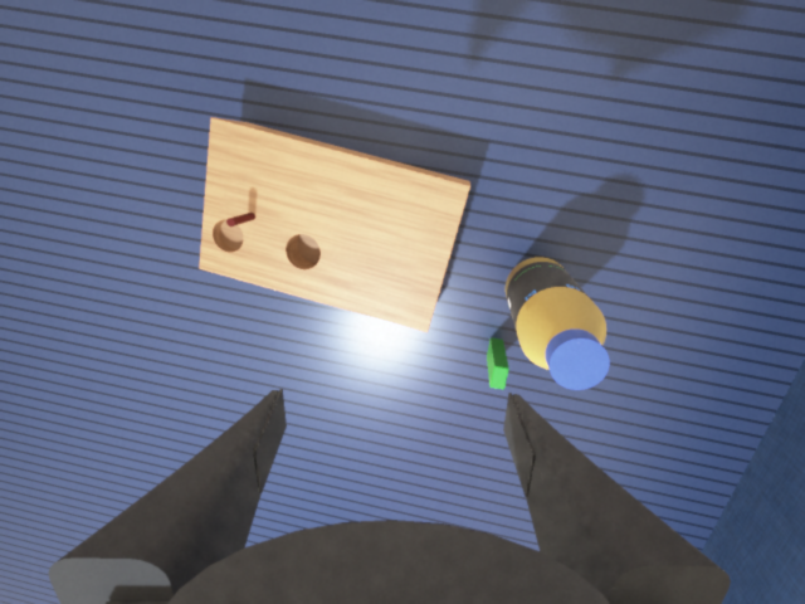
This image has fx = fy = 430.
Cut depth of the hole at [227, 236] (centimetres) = 1.2
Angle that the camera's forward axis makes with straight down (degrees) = 20
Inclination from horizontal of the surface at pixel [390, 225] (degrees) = 0
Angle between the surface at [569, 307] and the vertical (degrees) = 25
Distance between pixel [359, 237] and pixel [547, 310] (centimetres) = 13.9
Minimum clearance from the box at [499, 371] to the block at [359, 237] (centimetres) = 5.6
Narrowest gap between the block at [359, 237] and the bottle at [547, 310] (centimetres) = 5.2
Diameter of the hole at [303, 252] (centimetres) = 2.7
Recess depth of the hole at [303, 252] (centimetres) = 2.3
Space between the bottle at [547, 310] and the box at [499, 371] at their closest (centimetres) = 2.7
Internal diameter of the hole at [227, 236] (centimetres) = 2.5
